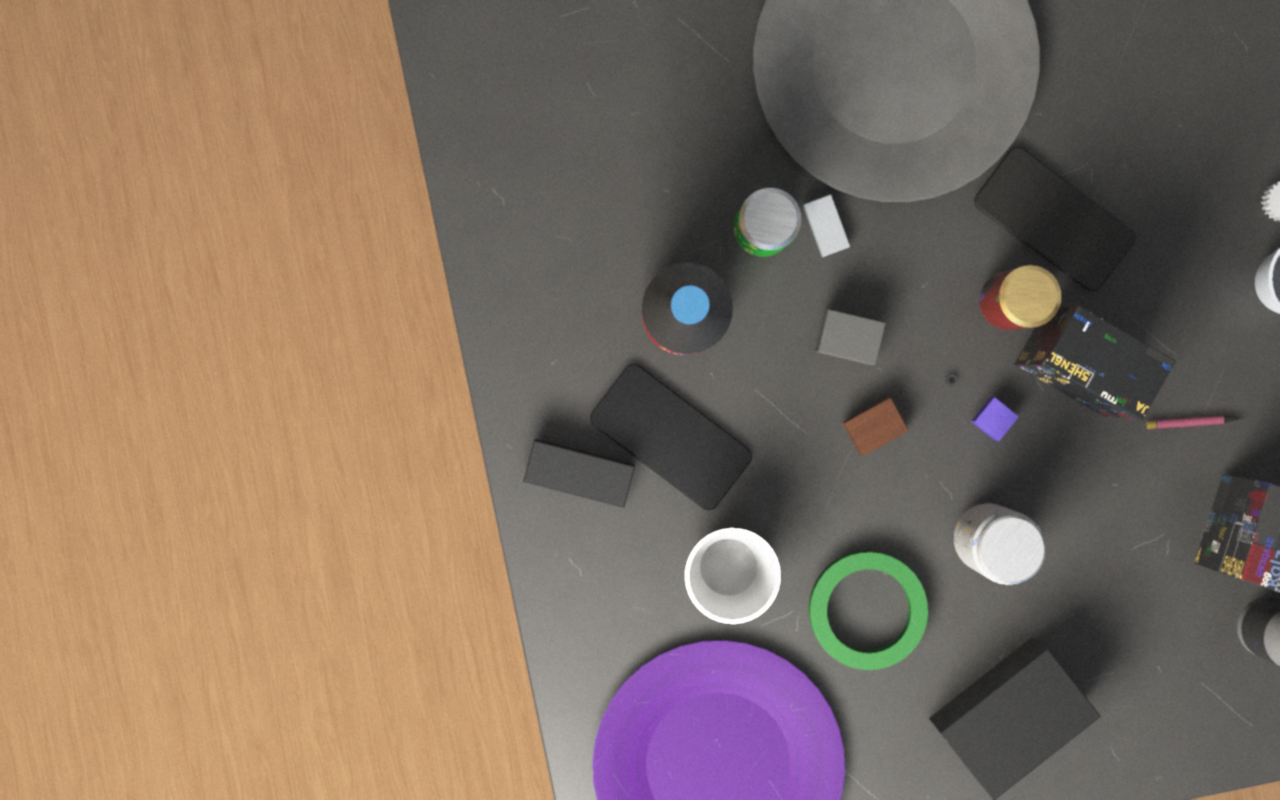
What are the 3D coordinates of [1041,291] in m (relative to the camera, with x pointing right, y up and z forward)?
(0.343, 0.093, 2.125)

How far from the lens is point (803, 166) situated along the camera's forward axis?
7.330 ft

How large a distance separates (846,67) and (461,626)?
3.652ft

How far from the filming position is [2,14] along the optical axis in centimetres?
309.7

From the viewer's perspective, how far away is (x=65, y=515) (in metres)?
3.105

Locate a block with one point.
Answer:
[994, 418]

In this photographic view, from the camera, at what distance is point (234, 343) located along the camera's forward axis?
10.178 ft

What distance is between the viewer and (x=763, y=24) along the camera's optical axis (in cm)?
223.3

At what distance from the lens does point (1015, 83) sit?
7.348 feet

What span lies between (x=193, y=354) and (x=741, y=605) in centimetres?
112.9

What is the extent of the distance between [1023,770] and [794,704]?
0.709 ft

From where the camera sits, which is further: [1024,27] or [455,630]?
[455,630]

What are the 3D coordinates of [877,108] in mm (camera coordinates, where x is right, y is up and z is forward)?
(215, 264, 2253)

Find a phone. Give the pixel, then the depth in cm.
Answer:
(671,437), 225.2 cm

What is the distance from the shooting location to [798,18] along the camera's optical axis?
2.245m

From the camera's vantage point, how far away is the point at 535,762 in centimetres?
310.9

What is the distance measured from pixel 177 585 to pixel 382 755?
333 mm

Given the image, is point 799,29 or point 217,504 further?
point 217,504
